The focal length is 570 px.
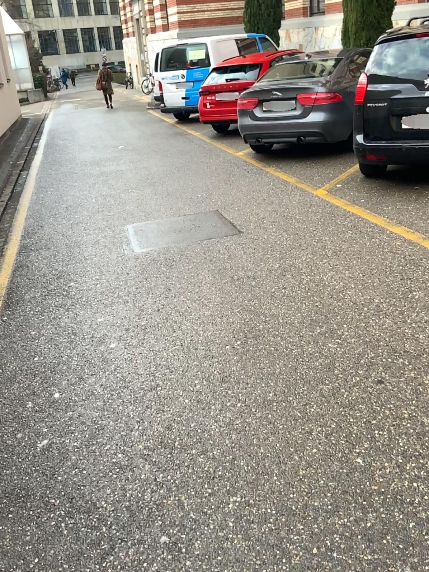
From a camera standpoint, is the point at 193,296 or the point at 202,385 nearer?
the point at 202,385

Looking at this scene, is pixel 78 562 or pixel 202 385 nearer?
pixel 78 562

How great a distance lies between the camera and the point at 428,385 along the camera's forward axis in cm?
267

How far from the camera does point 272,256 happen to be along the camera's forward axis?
451 centimetres

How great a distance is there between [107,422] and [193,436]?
444mm

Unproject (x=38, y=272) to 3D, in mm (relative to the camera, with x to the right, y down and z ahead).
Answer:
(-1444, -111, 4719)

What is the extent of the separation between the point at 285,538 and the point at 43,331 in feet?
7.61

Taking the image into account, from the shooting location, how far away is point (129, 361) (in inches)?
127

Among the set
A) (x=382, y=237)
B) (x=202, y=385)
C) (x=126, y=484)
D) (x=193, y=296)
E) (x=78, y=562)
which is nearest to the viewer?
(x=78, y=562)

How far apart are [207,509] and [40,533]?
0.61 m

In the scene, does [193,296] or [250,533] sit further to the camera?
[193,296]

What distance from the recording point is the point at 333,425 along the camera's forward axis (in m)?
2.47

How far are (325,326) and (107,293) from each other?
65.5 inches

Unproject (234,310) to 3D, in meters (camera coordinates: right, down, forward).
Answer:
(0.13, 0.16, 3.69)

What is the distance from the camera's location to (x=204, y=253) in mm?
4749

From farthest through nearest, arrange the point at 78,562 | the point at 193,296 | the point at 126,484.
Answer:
the point at 193,296
the point at 126,484
the point at 78,562

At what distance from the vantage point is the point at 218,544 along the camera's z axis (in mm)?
1950

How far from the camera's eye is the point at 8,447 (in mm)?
2624

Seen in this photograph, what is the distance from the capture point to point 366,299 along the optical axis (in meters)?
3.62

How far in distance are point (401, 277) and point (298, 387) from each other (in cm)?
149

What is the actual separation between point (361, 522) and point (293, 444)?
0.49 meters

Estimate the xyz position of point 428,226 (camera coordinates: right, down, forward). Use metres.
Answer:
(1.78, -0.50, 4.74)

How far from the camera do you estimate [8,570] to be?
197cm
